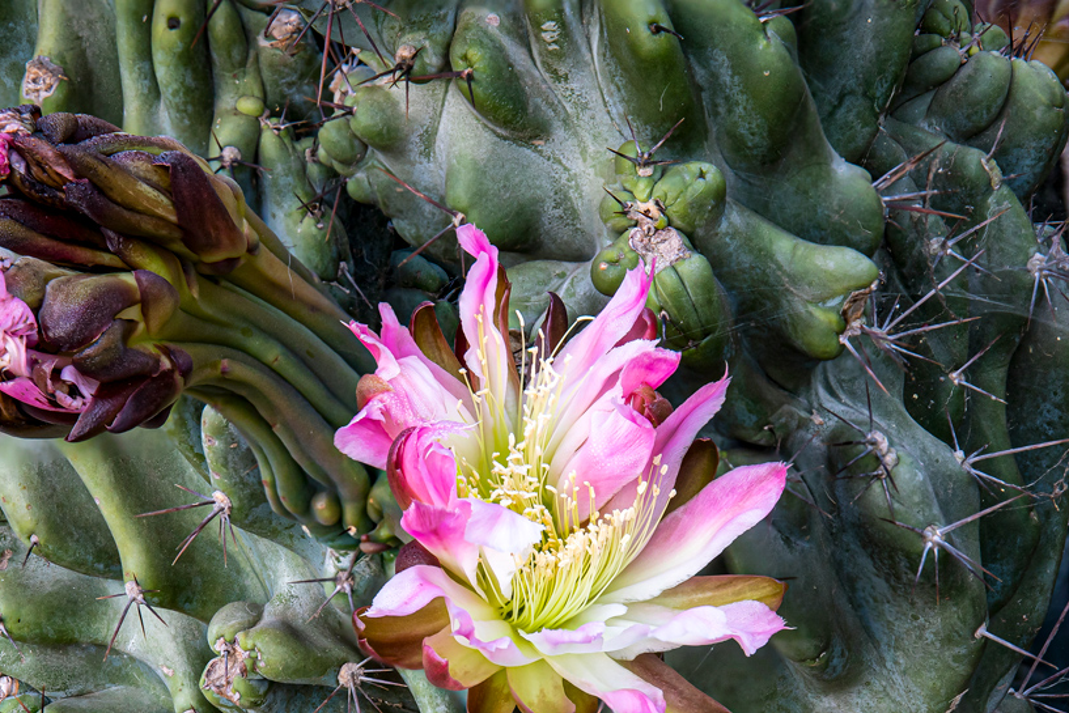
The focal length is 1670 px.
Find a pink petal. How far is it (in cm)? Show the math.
Location: (486, 323)
Opposite edges: (467, 224), (507, 420)
Size in the image = sqrt((507 - 467)^2 + (420 - 224)^2) = 200 px
Real size: about 5.2 cm
Distance = focal length * real size / size in the image = 1670 * 5.2 / 200 = 43.4 cm
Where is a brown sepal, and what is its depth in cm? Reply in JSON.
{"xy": [681, 700], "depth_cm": 41.8}
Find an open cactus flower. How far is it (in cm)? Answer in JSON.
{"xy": [556, 516], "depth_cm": 42.6}
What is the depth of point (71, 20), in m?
0.519
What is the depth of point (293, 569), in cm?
52.0
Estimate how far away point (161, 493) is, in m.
0.528
